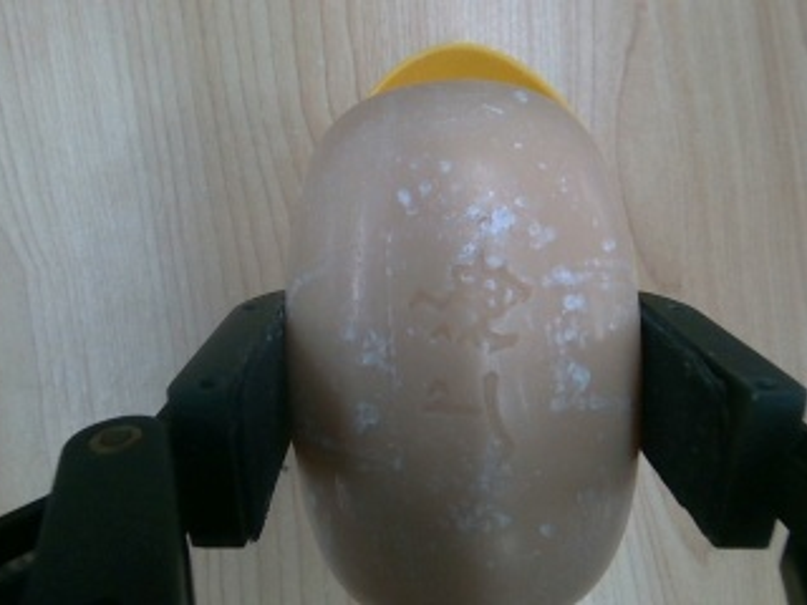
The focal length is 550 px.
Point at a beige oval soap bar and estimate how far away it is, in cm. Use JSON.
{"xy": [462, 323], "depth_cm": 7.3}
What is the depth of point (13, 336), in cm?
18.1
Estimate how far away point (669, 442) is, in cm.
8.2
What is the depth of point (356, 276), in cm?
7.7
